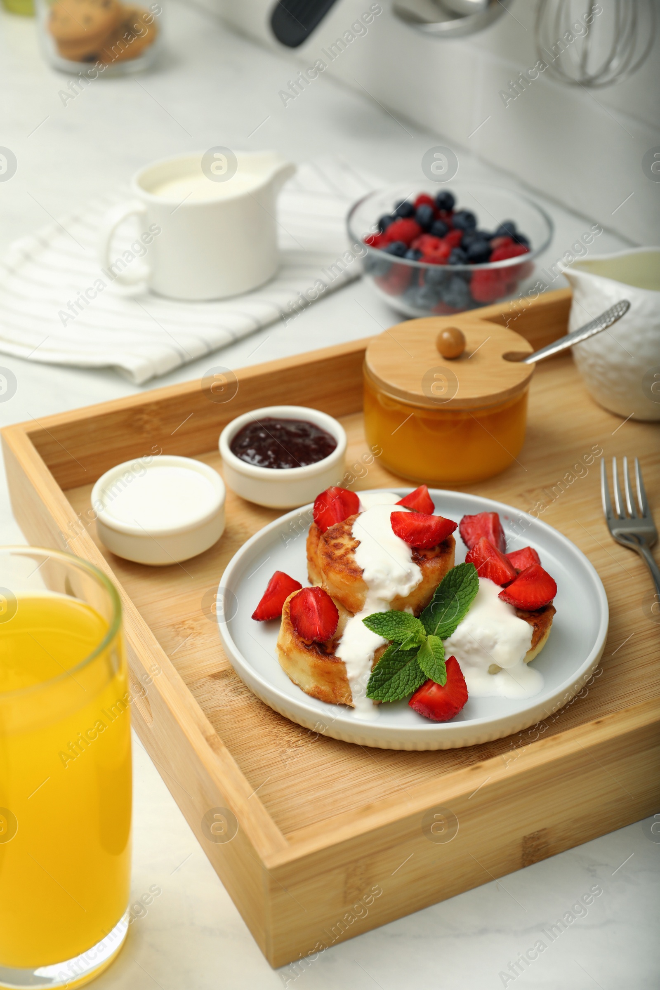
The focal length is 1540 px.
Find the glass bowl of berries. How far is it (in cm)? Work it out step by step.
Pixel: (448, 245)
Edges: (353, 243), (549, 243)
Size in pixels = 549 - 353 = 196 px
Physical size ≈ 14.0 cm
Depth = focal length × physical size / size in pixels = 1540 × 14.0 / 196 = 110.0 cm
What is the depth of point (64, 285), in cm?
116.9
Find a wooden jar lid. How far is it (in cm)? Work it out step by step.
Pixel: (446, 376)
Edges: (365, 360), (533, 366)
Size in pixels = √((533 - 365)² + (366 - 360)²) = 168 px
Physical size ≈ 9.8 cm
Depth = focal length × physical size / size in pixels = 1540 × 9.8 / 168 = 89.8 cm
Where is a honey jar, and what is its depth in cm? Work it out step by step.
Pixel: (447, 398)
Edges: (400, 475), (493, 323)
Size in pixels = √((493 - 400)² + (475 - 323)²) = 178 px
Physical size ≈ 10.4 cm
Depth = focal length × physical size / size in pixels = 1540 × 10.4 / 178 = 90.0 cm
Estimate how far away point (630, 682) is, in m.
0.790
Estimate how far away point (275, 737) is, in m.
0.765
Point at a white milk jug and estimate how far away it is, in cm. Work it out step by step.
Pixel: (201, 225)
Edges: (110, 272), (294, 171)
Size in pixels = √((294 - 110)² + (272 - 171)²) = 210 px
Physical size ≈ 15.3 cm
Depth = focal length × physical size / size in pixels = 1540 × 15.3 / 210 = 112.2 cm
